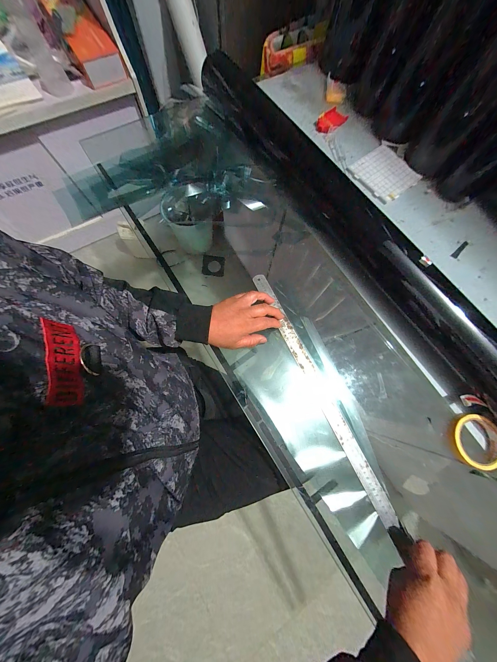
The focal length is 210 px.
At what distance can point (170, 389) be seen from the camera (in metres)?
0.33

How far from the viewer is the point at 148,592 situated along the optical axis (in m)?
0.88

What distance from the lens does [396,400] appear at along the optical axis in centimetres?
41.9

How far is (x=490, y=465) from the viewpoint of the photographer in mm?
377

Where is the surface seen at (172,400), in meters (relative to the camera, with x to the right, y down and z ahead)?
(-0.118, 0.108, 0.326)

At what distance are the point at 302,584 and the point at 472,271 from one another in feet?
4.33

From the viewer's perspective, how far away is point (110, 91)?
77.4 cm

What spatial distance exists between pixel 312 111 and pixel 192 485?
104.1 cm

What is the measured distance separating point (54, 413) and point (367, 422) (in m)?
0.47

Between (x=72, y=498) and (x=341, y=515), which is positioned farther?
(x=341, y=515)

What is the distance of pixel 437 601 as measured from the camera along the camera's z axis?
272mm

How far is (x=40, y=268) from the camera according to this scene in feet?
0.73

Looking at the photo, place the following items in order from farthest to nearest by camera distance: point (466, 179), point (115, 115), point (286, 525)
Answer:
1. point (286, 525)
2. point (115, 115)
3. point (466, 179)

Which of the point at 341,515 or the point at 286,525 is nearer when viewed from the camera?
the point at 341,515

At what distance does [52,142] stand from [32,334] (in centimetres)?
112.9

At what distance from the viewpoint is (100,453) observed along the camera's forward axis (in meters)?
0.19

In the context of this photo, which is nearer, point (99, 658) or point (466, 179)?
point (99, 658)

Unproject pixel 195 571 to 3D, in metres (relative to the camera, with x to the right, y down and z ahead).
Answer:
(-0.231, 1.053, 0.919)

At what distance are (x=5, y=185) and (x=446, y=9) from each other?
4.843 ft

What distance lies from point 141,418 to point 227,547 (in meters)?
1.14

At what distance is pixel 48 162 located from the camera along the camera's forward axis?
2.839ft

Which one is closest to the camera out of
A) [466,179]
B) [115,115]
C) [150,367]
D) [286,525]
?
[150,367]

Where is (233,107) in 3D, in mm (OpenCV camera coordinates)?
(-39, -595, 557)
